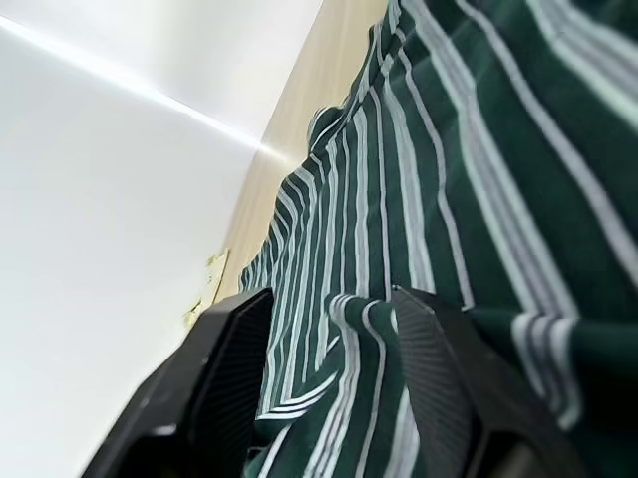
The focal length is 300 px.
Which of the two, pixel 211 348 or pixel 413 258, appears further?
pixel 413 258

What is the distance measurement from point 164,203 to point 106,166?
154 mm

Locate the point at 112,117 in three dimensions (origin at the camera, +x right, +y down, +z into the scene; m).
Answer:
(-0.554, -0.367, 0.784)

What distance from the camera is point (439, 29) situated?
0.532 ft

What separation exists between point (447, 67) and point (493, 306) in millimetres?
123

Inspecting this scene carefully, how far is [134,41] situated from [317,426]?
100.2 centimetres

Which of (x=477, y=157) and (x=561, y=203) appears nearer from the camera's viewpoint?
(x=561, y=203)

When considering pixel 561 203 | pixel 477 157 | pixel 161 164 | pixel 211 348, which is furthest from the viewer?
pixel 161 164

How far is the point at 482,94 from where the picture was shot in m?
0.121

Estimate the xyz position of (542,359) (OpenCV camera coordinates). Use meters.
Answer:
(0.052, 0.025, 0.073)

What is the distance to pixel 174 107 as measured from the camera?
87.3cm

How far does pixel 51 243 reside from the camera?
0.639m

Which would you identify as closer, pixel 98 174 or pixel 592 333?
pixel 592 333

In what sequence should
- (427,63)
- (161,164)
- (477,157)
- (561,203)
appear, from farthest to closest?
(161,164) → (427,63) → (477,157) → (561,203)

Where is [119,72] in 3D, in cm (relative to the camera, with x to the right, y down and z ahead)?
(-56.0, -50.6, 81.7)

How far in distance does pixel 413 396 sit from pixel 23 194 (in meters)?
0.891

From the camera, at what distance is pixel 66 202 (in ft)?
2.236

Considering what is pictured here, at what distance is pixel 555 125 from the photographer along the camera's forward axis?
0.093 metres

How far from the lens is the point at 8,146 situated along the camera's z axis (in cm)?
65.6

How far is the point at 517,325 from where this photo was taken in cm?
8.0

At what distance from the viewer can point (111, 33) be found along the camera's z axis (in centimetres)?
74.8

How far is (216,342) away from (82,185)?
0.865m

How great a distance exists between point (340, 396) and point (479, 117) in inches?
5.30
